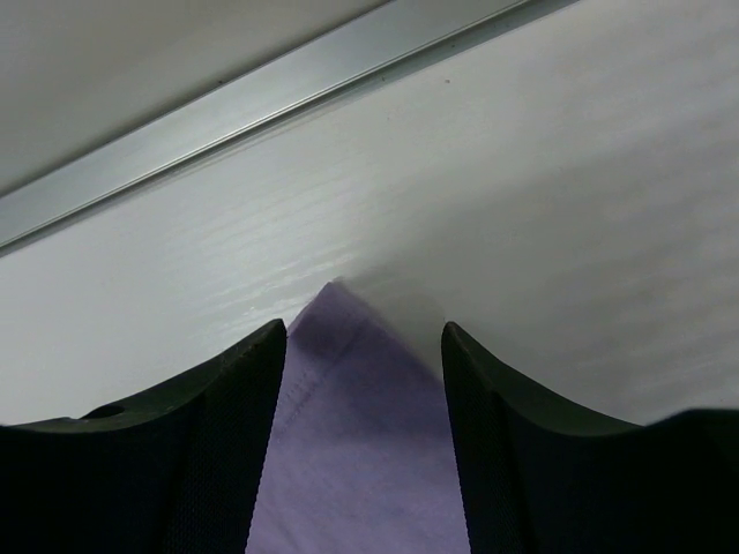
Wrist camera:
What is the distance that the fingertips are from the purple cloth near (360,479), in mm?
Answer:
55mm.
